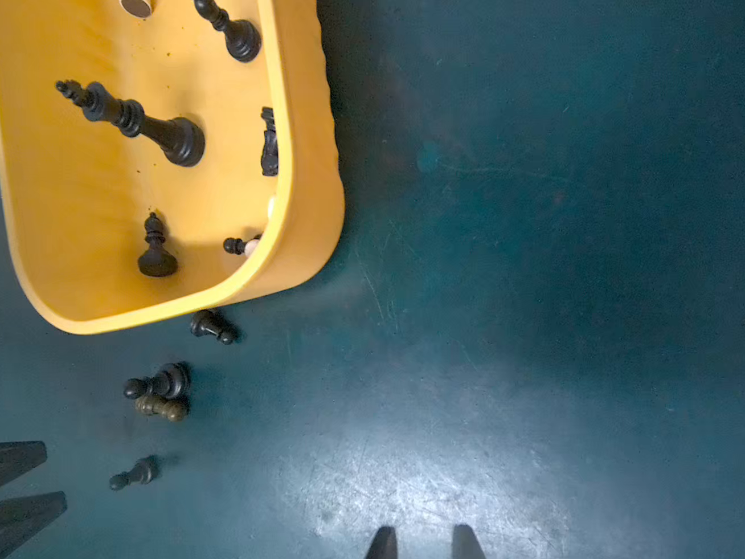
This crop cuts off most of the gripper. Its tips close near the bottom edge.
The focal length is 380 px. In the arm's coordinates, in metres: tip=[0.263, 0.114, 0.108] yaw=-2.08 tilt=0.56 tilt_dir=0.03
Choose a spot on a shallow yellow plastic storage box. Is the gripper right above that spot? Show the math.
Shallow yellow plastic storage box: at (84, 179)
Spot straight below the gripper: (475, 446)
Error right in the image: about -0.216 m
Error up in the image: about 0.133 m
Image right, in the arm's axes = (cos(yaw), sin(yaw)) = (cos(-2.08), sin(-2.08)) = (-0.487, -0.873)
Image up, in the arm's axes = (-sin(yaw), cos(yaw)) = (0.873, -0.487)
Move = error right * image right + error up * image up = -0.216 * (-0.487, -0.873) + 0.133 * (0.873, -0.487) = (0.221, 0.124) m
Goal = tip + move = (0.263, 0.114) + (0.221, 0.124) = (0.484, 0.238) m
Length of the move = sqrt(0.221^2 + 0.124^2) = 0.253 m
Lined up (within 0.02 m)? 0.253 >= 0.02, so no
